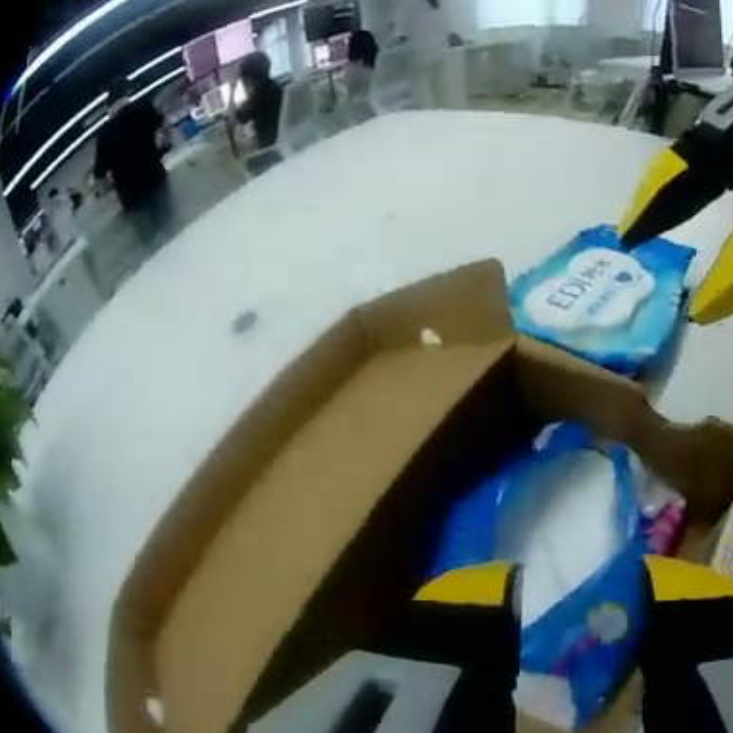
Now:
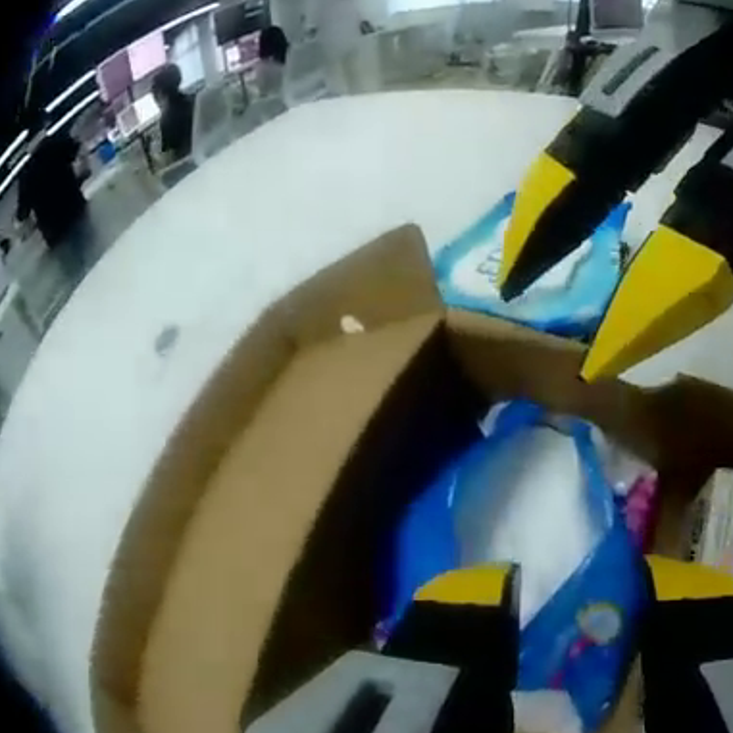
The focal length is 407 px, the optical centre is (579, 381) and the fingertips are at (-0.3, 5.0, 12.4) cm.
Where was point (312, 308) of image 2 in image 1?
[394, 318]
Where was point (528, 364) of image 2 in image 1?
[581, 392]
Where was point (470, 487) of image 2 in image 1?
[515, 495]
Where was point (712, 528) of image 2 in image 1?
[719, 556]
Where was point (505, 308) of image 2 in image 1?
[569, 339]
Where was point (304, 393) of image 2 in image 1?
[378, 392]
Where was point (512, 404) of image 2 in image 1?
[564, 426]
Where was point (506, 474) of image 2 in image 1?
[550, 487]
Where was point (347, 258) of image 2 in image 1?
[430, 280]
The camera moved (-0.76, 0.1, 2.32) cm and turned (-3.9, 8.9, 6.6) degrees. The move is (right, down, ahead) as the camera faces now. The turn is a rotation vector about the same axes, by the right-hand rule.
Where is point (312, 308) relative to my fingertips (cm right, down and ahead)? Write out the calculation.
Match in image 1: (394, 318)
Lens distortion: too large to triangulate
Estimated depth ≈ 19.0 cm
Right of the camera ≈ -15.0 cm
Down from the camera ≈ -4.1 cm
Offset = (right, down, depth) - fingertips = (-15.0, -4.1, 19.0) - (-0.3, 5.0, 12.4) = (-14.7, -9.1, 6.6) cm
Between the fingers? no
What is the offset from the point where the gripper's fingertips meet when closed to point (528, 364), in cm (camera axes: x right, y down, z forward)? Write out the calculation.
Match in image 1: (581, 392)
Lens distortion: too large to triangulate
Estimated depth ≈ 15.2 cm
Right of the camera = (x - centre x) * depth / focal length = (528 - 579) * 15.2 / 407 = -1.9 cm
Down from the camera = (y - centre y) * depth / focal length = (364 - 381) * 15.2 / 407 = -0.6 cm
Offset = (right, down, depth) - fingertips = (-1.9, -0.6, 15.2) - (-0.3, 5.0, 12.4) = (-1.6, -5.6, 2.8) cm
Between the fingers? no
